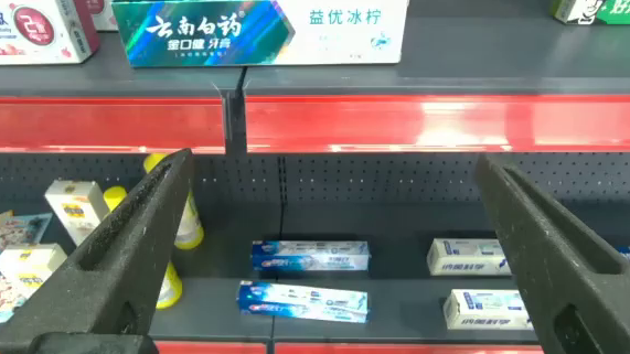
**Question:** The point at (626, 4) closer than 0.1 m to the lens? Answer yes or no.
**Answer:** no

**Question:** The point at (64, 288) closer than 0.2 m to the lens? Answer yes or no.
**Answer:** yes

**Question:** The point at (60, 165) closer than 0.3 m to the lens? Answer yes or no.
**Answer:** no

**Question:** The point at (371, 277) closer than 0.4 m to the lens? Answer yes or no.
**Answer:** no

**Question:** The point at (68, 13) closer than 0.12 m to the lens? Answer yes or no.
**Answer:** no

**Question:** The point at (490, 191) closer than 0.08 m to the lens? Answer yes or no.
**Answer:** no

